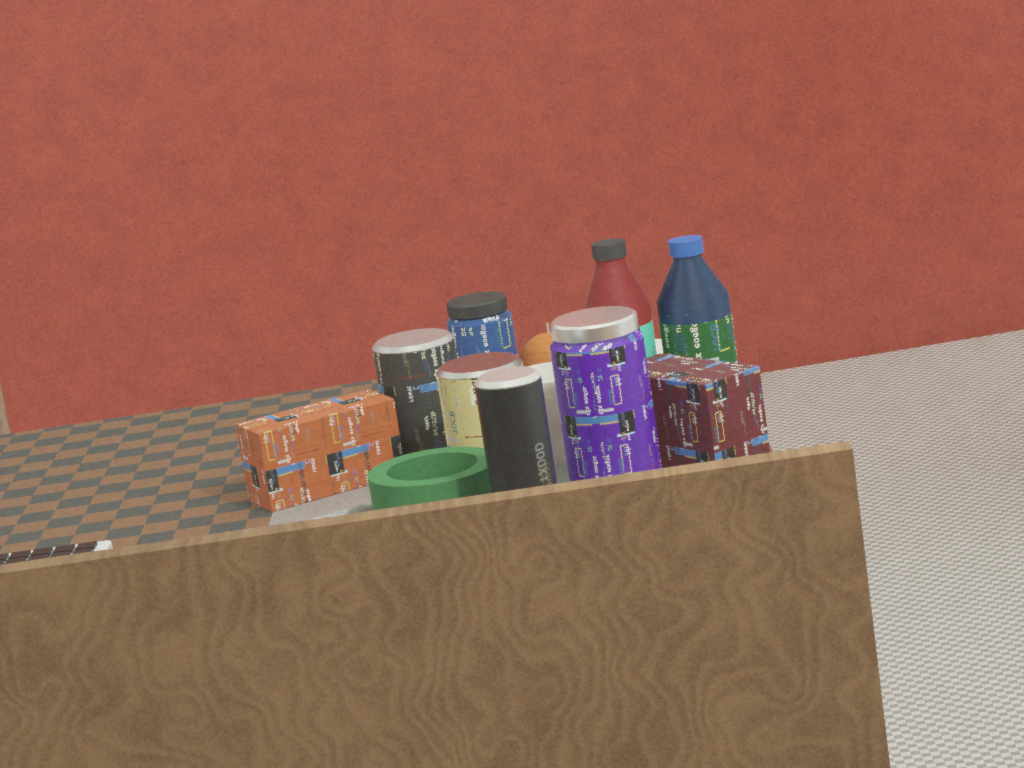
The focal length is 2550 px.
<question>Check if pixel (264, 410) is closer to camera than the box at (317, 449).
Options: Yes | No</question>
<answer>No</answer>
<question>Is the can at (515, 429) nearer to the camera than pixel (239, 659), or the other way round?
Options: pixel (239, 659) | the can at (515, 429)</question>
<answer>pixel (239, 659)</answer>
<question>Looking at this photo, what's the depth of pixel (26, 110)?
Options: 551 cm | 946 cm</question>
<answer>551 cm</answer>
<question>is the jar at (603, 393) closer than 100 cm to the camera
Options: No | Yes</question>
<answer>No</answer>
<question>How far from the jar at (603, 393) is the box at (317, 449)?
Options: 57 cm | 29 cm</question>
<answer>29 cm</answer>
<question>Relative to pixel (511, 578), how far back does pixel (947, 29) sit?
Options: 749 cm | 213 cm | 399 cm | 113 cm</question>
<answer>399 cm</answer>
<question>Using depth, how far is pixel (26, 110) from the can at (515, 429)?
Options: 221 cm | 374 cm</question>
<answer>374 cm</answer>
